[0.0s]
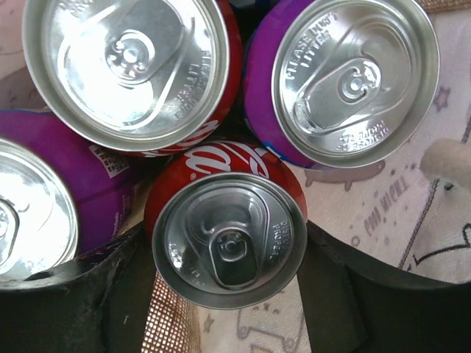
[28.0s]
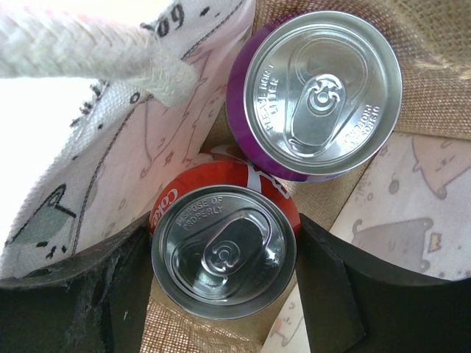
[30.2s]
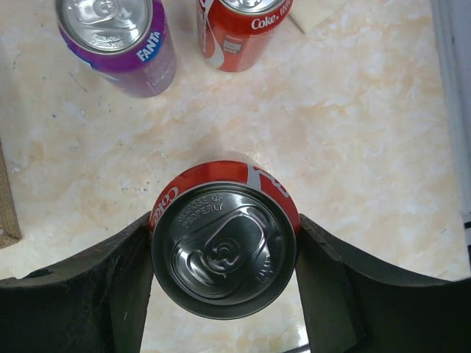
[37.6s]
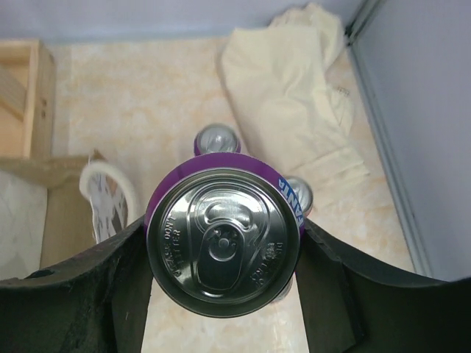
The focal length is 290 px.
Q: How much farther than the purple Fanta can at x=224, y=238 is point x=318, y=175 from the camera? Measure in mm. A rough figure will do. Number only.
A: 362
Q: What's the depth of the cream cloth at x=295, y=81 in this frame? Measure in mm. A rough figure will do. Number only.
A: 489
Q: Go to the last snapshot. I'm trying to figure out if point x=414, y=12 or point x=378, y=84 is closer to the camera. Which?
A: point x=414, y=12
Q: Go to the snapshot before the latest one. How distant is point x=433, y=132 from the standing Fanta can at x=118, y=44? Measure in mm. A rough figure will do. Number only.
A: 327
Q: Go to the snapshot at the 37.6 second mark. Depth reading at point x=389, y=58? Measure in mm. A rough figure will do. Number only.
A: 558
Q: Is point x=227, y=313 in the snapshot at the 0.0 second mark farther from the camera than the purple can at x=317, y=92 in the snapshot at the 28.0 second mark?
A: Yes.
